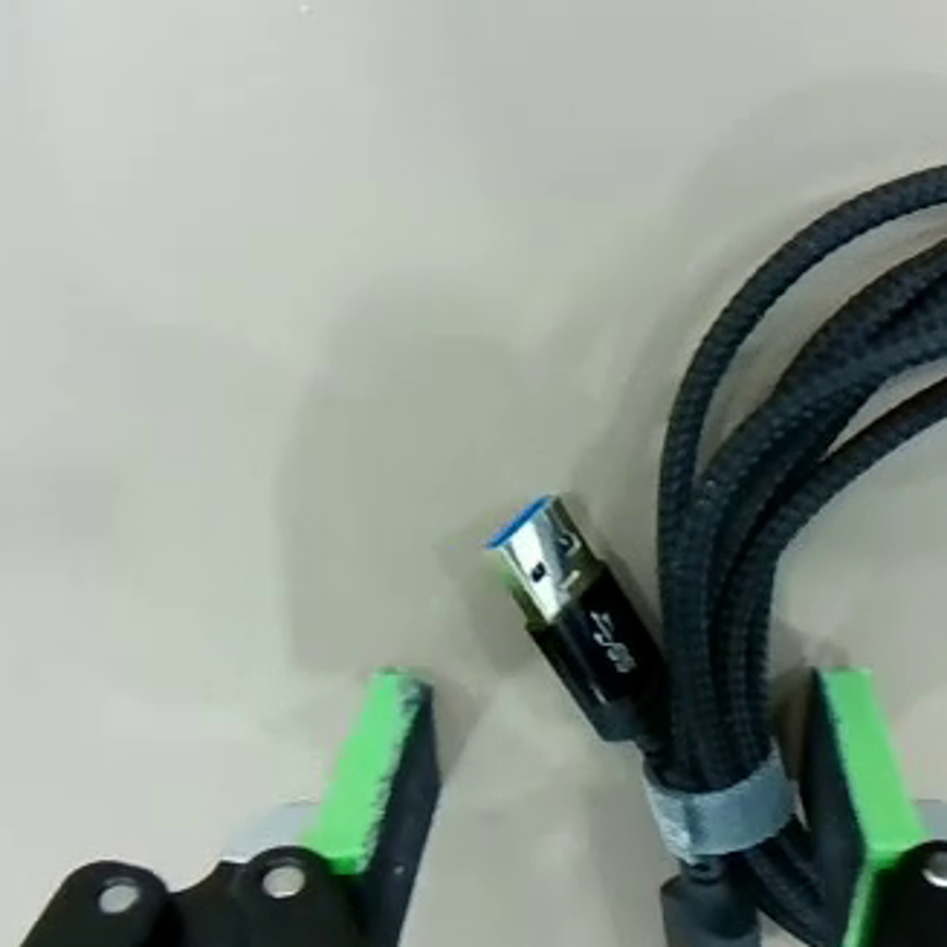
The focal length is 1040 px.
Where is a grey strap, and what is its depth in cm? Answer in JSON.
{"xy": [702, 821], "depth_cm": 13.4}
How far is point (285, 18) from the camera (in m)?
0.122
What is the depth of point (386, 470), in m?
0.140
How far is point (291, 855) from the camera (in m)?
0.103
